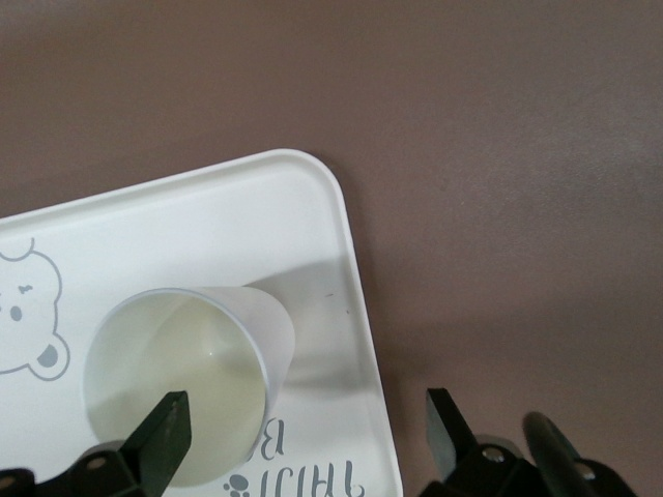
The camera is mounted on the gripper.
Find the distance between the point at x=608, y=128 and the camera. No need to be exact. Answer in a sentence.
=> In this image, the depth of the point at x=608, y=128 is roughly 8 inches.
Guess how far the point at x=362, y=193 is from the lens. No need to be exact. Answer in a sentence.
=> From the lens, the point at x=362, y=193 is about 9 inches away.
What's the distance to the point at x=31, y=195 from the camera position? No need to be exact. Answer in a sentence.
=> In this image, the depth of the point at x=31, y=195 is roughly 10 inches.
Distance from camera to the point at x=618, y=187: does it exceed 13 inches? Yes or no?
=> No.
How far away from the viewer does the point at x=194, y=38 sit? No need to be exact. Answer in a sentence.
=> In this image, the depth of the point at x=194, y=38 is roughly 9 inches.
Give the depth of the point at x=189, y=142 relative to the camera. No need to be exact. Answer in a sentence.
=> The estimated depth of the point at x=189, y=142 from the camera is 9 inches.
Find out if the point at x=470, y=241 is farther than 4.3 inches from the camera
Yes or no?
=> Yes.
